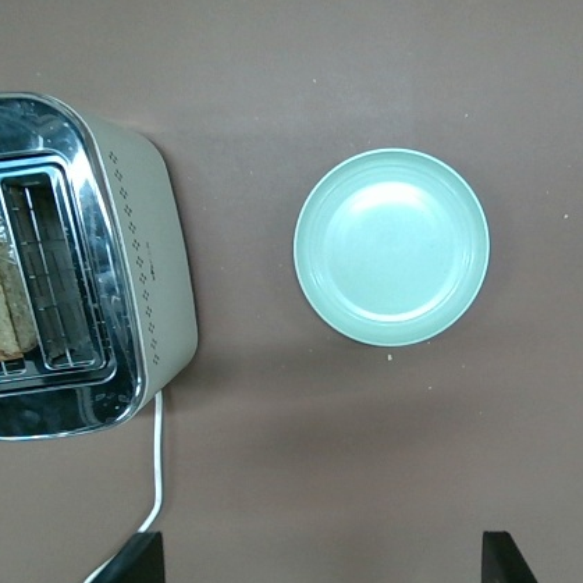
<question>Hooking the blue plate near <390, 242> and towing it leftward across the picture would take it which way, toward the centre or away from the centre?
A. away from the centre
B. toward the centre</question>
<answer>B.</answer>
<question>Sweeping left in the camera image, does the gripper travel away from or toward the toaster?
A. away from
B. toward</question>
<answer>B.</answer>
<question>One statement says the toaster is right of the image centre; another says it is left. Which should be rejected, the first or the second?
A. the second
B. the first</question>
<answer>B.</answer>
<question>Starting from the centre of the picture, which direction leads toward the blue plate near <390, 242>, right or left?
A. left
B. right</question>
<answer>B.</answer>
